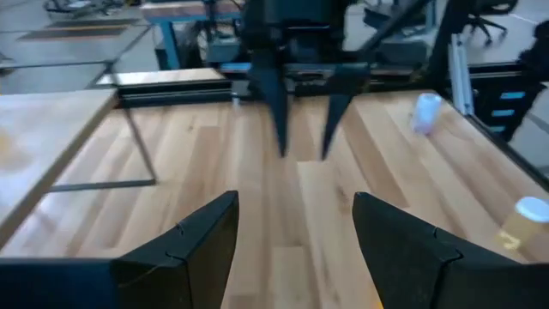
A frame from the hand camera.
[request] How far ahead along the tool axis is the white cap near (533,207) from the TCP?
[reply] 0.137 m
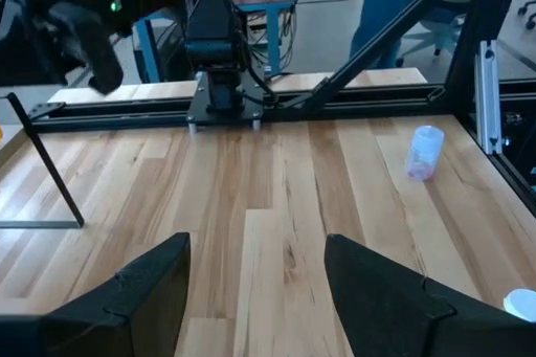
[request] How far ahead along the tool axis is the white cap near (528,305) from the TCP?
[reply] 0.096 m
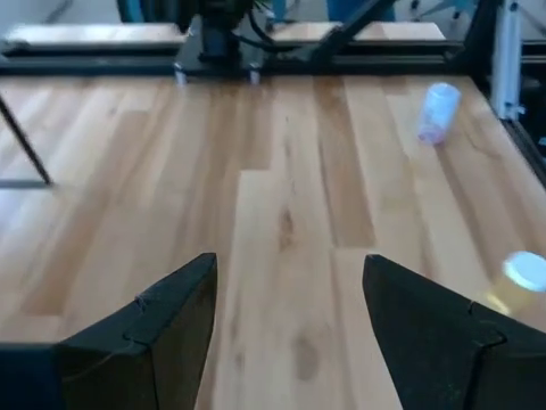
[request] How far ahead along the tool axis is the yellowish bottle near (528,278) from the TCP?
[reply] 0.115 m
